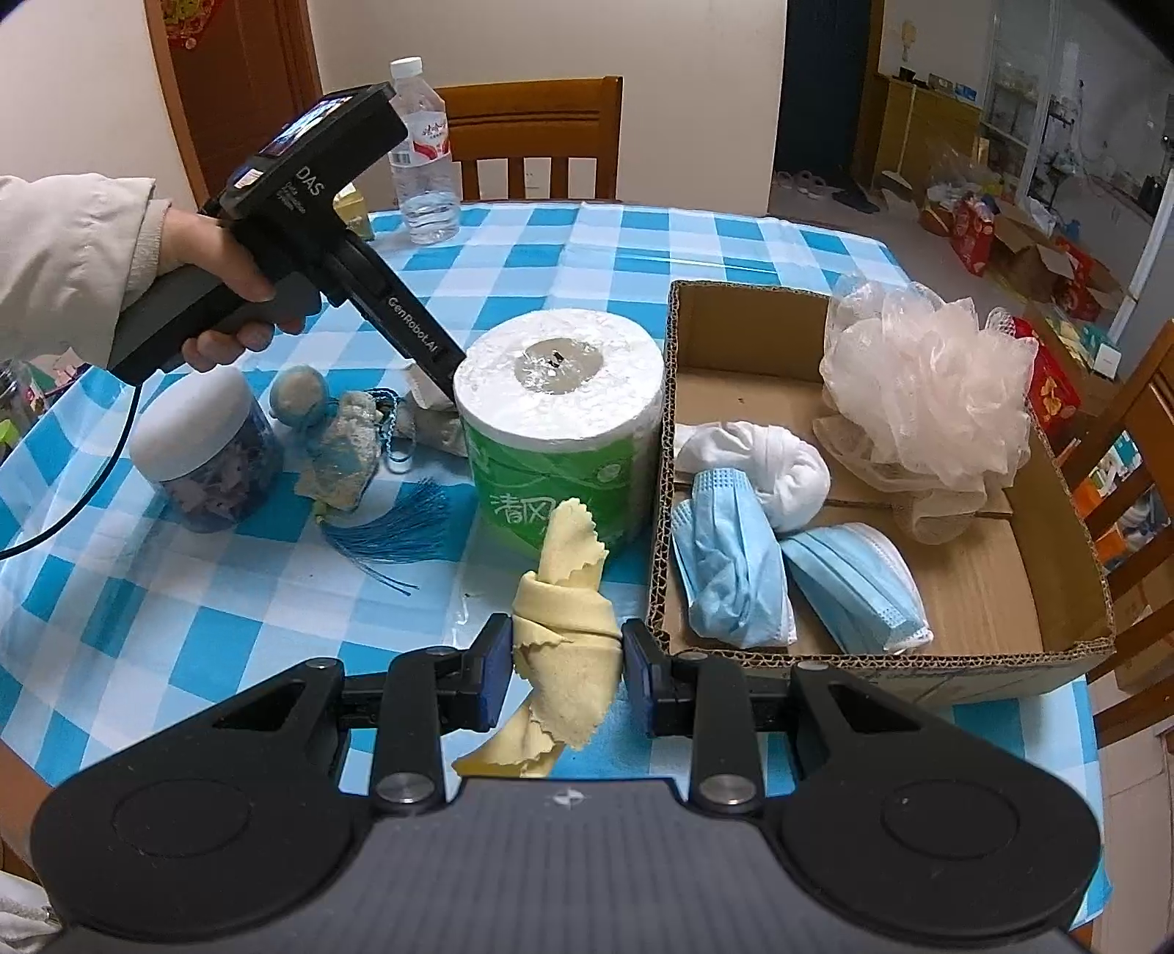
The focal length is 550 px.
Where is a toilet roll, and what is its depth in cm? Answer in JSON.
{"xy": [560, 392], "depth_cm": 23.2}
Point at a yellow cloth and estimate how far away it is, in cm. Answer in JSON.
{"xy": [569, 654], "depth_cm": 13.6}
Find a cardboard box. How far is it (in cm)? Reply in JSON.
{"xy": [1017, 597], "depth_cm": 24.3}
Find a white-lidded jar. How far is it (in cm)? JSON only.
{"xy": [205, 445], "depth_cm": 27.0}
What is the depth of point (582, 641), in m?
0.138
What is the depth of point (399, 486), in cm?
33.0
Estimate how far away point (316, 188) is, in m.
0.184
